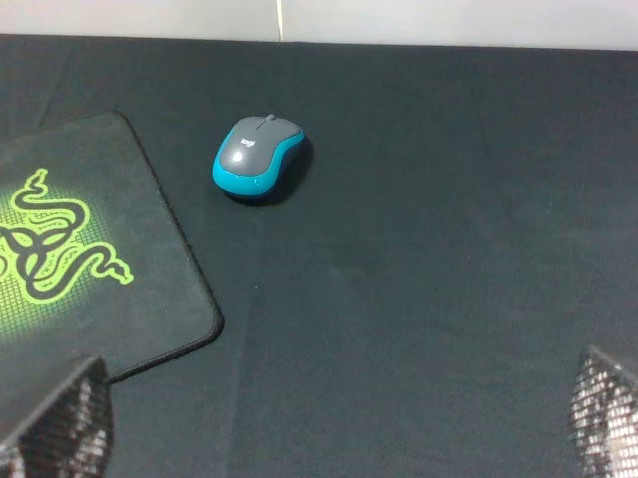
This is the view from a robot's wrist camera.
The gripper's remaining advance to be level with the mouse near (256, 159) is 37.4 cm.
